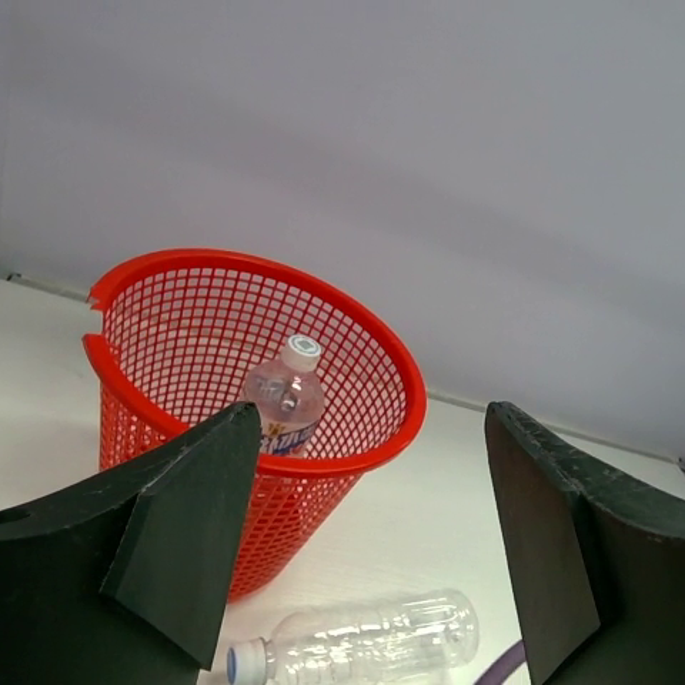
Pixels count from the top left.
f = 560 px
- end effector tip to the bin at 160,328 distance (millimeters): 367
